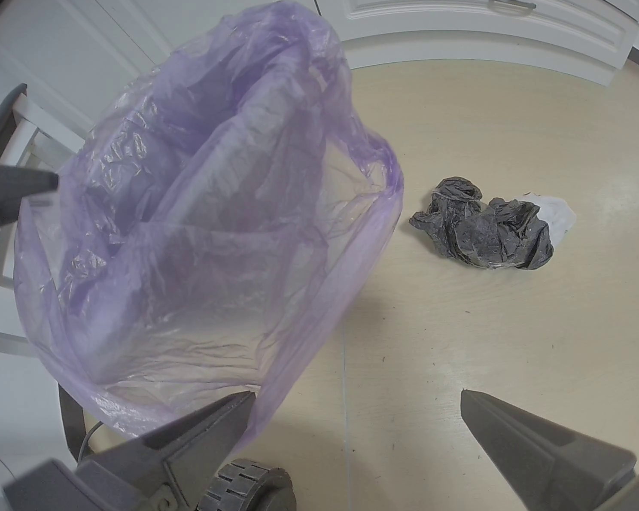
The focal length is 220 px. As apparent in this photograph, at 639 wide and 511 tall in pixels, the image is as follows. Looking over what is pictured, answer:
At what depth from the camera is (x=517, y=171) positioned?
0.249 meters

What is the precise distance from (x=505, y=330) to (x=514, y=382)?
0.064 meters

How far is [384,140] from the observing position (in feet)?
1.137

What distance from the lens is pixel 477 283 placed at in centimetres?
22.3

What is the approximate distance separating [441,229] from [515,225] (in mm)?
76

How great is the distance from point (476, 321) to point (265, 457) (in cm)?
33.5

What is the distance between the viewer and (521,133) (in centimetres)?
26.7

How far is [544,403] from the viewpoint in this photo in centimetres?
14.1

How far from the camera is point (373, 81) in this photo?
1.395 feet

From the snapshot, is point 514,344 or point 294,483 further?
point 294,483

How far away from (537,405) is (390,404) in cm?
18.4

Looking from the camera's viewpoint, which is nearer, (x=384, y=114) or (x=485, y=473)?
(x=485, y=473)

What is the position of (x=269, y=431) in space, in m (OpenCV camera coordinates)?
(-0.077, 0.236, 0.248)

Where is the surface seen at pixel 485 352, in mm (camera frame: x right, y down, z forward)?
(186, 107, 193)

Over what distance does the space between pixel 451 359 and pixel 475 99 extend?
0.465 m

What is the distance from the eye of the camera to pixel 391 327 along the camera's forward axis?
0.243 meters

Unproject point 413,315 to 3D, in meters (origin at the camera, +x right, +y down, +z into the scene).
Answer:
(0.109, 0.069, 0.239)

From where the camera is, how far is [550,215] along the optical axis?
0.152 metres

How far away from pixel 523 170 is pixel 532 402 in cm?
32.6

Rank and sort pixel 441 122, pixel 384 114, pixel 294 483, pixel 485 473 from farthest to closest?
pixel 384 114 > pixel 441 122 > pixel 294 483 > pixel 485 473

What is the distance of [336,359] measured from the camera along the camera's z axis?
0.253 metres

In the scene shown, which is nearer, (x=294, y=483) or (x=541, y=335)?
(x=541, y=335)

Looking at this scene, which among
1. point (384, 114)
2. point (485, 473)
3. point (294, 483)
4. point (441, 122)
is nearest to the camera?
point (485, 473)
